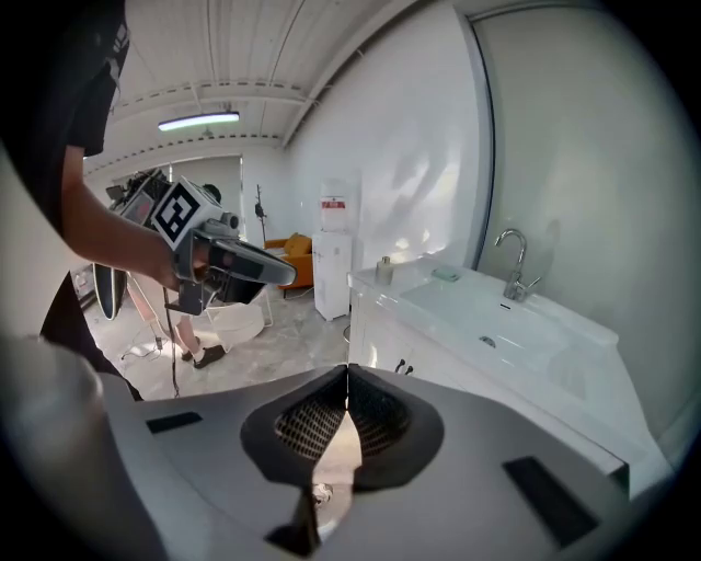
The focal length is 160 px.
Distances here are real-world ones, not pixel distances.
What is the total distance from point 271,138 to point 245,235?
2162mm

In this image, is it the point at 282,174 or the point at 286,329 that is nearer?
the point at 286,329

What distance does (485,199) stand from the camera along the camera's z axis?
0.624 metres

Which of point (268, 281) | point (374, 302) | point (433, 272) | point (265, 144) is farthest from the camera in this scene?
point (265, 144)

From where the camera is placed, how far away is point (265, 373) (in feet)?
3.362

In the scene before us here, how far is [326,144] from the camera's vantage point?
1571mm

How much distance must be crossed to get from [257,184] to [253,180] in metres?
0.132

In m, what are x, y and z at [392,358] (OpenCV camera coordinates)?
(0.159, 0.286, 0.567)

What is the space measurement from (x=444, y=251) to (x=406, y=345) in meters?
0.538

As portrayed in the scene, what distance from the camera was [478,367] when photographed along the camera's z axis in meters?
0.287

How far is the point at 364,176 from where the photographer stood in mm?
1183

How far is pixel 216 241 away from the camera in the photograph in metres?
0.156

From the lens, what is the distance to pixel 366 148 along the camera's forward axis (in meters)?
1.087

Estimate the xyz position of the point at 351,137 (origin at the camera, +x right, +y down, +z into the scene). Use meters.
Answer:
(0.013, -1.287, 1.210)

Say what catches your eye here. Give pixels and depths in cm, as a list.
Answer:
- cabinet door [378, 334]: 61.5 cm

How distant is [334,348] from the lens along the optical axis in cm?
130.0

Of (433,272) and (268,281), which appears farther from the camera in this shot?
(433,272)

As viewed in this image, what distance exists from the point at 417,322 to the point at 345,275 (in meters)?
1.164
